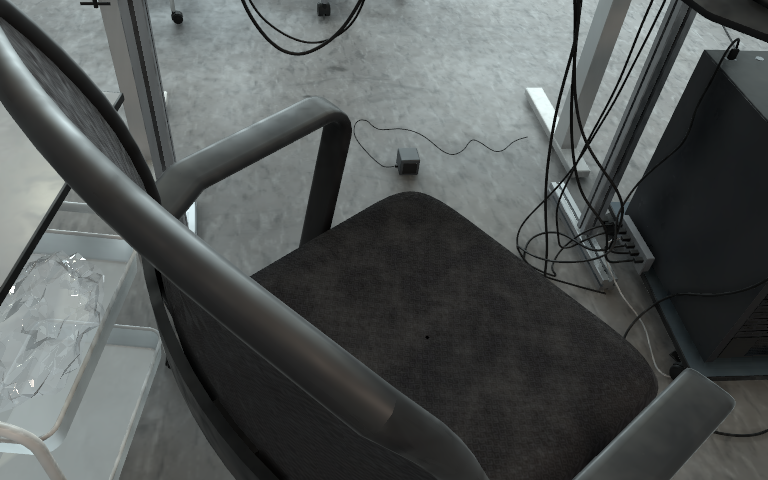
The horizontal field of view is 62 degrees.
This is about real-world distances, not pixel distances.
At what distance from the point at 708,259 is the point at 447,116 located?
96.1 cm

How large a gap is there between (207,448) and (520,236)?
92.6cm

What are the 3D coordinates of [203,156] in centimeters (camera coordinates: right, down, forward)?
(-21.5, -10.0, 76.2)

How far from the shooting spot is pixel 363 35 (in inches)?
92.56

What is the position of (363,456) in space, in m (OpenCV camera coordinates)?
(-0.014, 0.149, 0.441)

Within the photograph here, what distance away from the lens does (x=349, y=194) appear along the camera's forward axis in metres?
1.728

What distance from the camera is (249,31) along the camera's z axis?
2300 millimetres

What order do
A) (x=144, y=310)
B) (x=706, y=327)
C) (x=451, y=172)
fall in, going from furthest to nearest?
1. (x=451, y=172)
2. (x=144, y=310)
3. (x=706, y=327)

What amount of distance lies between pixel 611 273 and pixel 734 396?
1.204 feet

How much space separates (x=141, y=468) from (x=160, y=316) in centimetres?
61.7

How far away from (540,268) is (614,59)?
118.5 centimetres

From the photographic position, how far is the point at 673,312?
56.32 inches

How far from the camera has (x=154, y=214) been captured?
0.860ft

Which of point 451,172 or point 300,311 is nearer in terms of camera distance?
point 300,311

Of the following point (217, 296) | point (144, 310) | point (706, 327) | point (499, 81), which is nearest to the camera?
point (217, 296)

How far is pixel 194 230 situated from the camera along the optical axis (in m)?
1.529

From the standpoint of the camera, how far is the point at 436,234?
947 millimetres

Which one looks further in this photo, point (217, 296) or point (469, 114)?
point (469, 114)

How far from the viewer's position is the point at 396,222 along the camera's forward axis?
95.2 centimetres

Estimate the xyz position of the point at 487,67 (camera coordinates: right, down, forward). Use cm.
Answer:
(36.7, -61.2, 226.6)

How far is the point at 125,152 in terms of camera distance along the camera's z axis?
0.604 m

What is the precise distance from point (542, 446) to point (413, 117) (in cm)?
143.5
